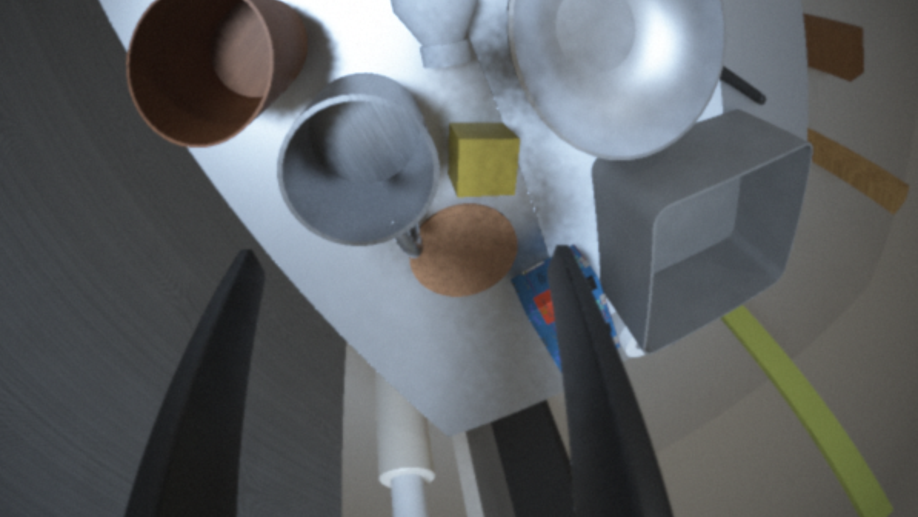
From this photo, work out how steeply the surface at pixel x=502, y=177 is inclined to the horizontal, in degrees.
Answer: ~0°
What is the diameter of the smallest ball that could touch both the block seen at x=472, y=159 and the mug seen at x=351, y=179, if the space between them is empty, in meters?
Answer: ~0.018m
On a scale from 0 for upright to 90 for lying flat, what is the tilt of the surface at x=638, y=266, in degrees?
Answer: ~0°
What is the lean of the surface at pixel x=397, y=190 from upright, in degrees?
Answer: ~0°
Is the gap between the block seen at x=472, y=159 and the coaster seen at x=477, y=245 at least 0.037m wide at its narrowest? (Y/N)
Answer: N
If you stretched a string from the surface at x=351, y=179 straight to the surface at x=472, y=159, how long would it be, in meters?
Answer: ~0.093m
